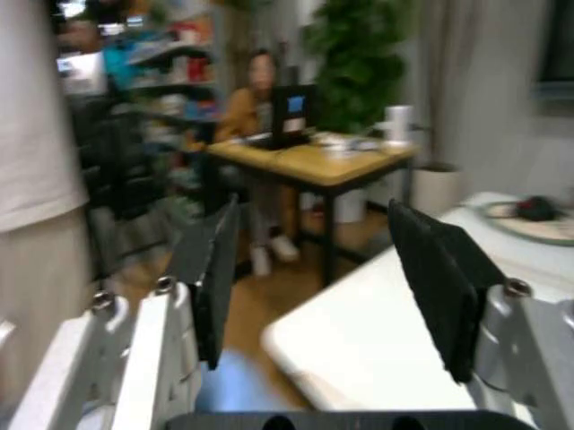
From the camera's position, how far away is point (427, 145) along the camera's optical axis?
234.6 cm

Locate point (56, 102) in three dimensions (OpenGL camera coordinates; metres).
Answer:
(-0.510, 0.186, -0.631)

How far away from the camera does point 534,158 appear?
1990 millimetres

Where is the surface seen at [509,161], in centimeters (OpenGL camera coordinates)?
(162.7, 29.0, -209.8)

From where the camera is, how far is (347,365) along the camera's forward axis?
1.143 feet

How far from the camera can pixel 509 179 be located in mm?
2115

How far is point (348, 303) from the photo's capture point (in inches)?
17.49

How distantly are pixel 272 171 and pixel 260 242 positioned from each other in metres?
0.714

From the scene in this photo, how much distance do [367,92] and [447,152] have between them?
0.771 meters

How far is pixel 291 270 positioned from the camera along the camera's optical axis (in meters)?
2.142

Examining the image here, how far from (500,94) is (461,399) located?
2.366 metres

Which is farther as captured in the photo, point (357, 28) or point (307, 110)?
point (357, 28)

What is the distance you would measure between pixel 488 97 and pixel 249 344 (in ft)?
7.013

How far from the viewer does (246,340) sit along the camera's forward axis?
1.575 metres

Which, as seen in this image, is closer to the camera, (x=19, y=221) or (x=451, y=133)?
(x=19, y=221)

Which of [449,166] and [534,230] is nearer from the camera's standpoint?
[534,230]

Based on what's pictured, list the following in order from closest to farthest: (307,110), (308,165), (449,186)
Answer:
(308,165), (307,110), (449,186)

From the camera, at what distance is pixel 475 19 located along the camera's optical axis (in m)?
2.102

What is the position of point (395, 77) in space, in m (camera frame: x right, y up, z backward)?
(0.915, 0.864, -2.421)

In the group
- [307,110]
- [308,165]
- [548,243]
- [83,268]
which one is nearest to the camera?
[548,243]

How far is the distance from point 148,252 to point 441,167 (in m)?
2.383

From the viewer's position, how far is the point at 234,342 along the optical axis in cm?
157.0

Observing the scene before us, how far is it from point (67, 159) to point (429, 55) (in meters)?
2.370
